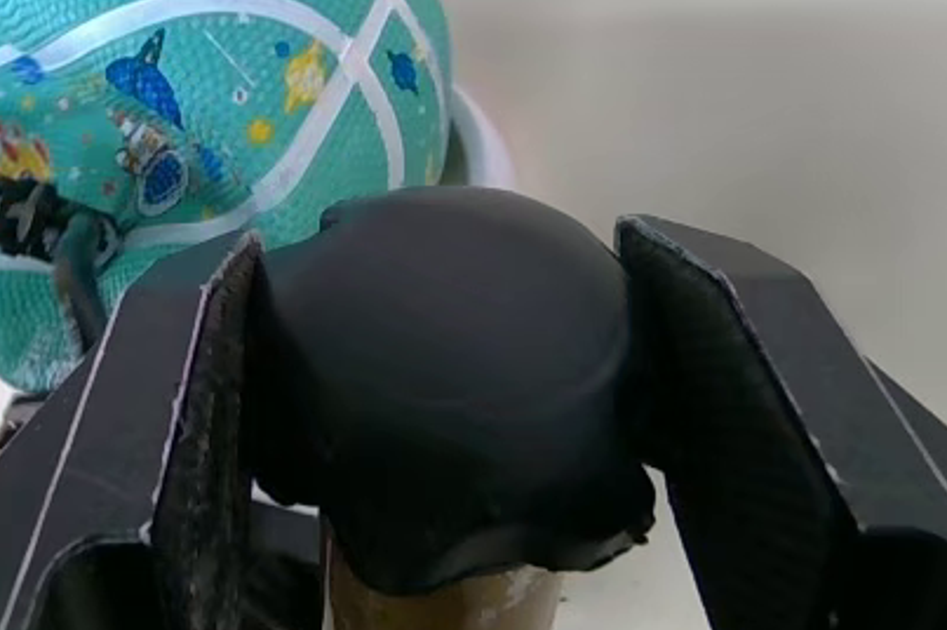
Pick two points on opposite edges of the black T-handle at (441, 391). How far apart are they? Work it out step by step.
Actual size: about 3.7 cm
Edges: (417, 191), (464, 576)
Apparent size = sqrt((464 - 417)^2 + (576 - 191)^2) = 388 px
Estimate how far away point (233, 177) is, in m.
0.18
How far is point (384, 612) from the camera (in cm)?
9.1
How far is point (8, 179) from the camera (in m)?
0.22
